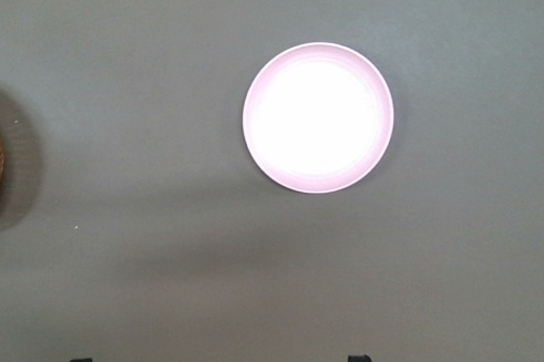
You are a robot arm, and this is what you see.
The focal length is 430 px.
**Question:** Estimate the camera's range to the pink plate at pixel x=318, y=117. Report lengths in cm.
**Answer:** 58

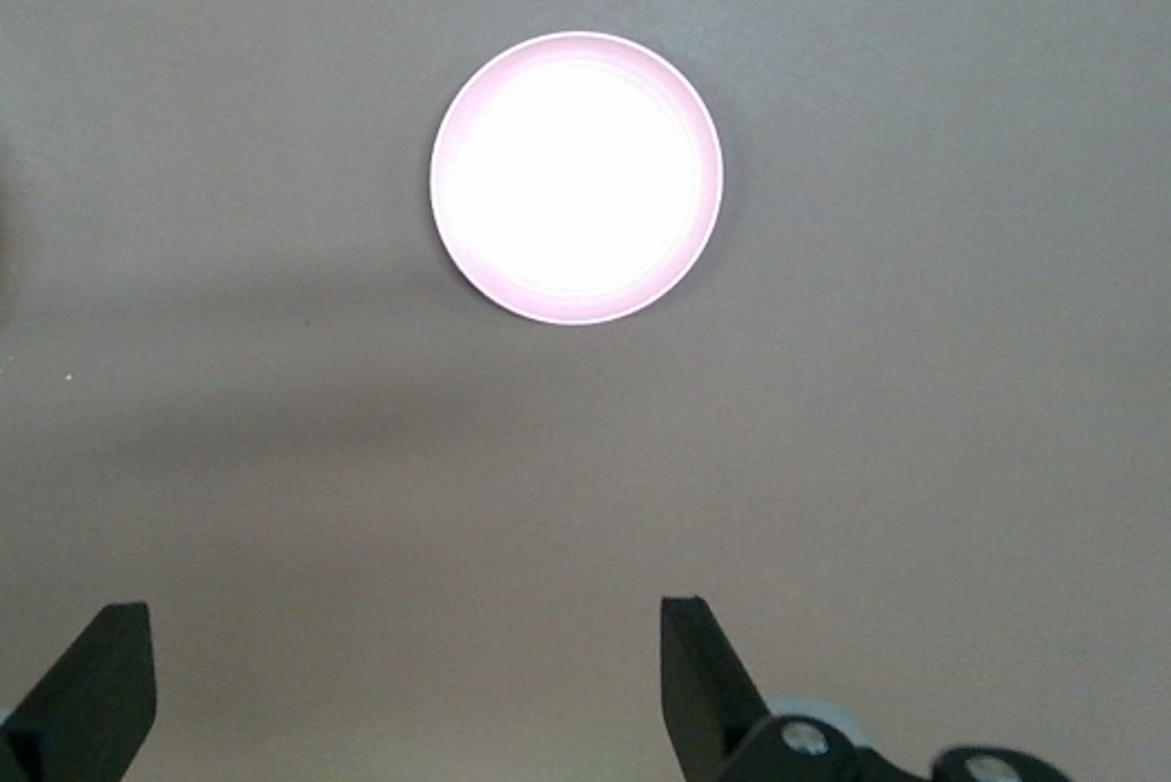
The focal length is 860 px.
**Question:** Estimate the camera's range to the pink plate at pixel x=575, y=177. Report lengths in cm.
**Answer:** 59

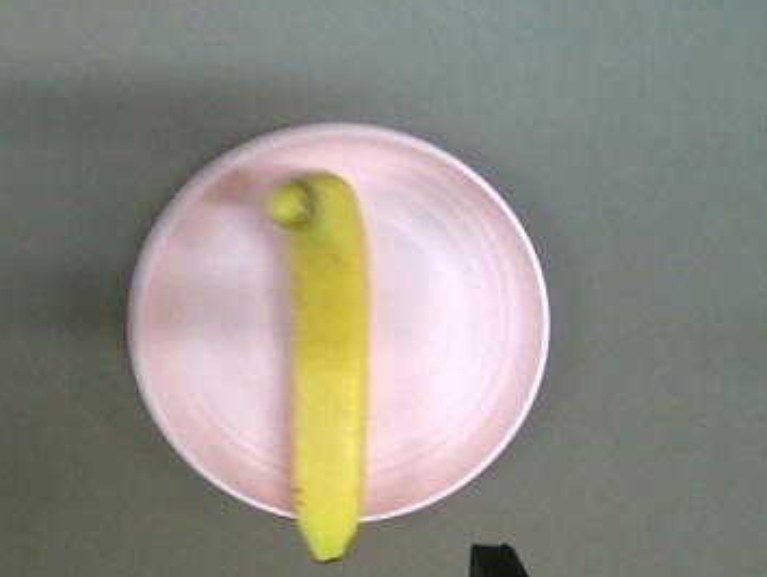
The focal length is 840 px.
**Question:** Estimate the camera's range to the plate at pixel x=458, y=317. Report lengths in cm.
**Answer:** 41

